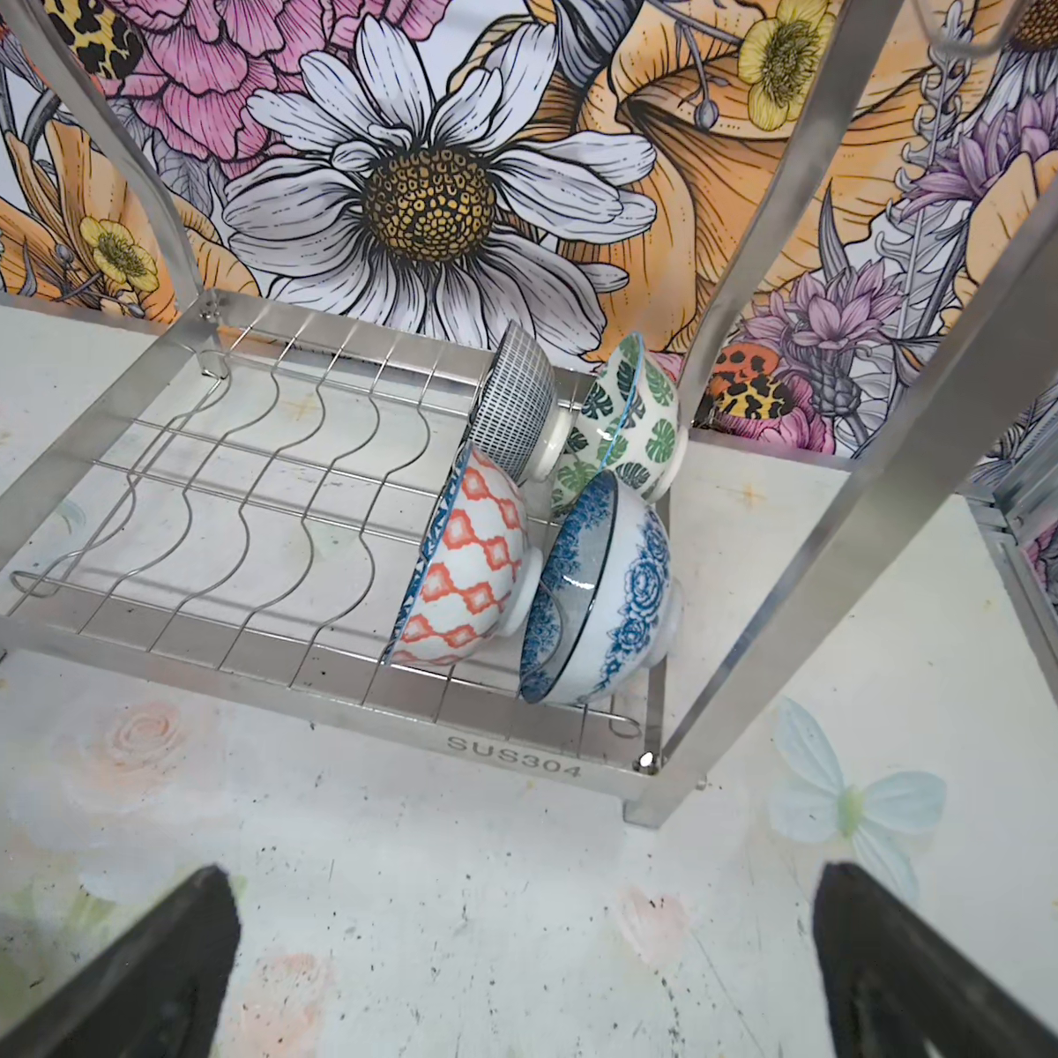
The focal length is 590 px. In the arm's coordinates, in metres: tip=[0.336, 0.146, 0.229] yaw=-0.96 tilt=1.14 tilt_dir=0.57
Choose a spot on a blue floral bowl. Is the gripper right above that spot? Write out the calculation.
Blue floral bowl: pixel (609, 604)
Spot straight below the gripper: (467, 1006)
Gap right in the image ~ 0.049 m
Gap up in the image ~ 0.124 m
Image right, in the arm's axes = (cos(yaw), sin(yaw)) = (cos(-0.96), sin(-0.96)) = (0.574, -0.819)
Image up, in the arm's axes = (-sin(yaw), cos(yaw)) = (0.819, 0.574)
Move = gap right * image right + gap up * image up = 0.049 * (0.574, -0.819) + 0.124 * (0.819, 0.574) = (0.130, 0.031) m
Goal = tip + move = (0.336, 0.146) + (0.130, 0.031) = (0.466, 0.177) m
Length of the move = sqrt(0.130**2 + 0.031**2) = 0.134 m
Lined up (within 0.02 m)? 0.134 >= 0.02, so no
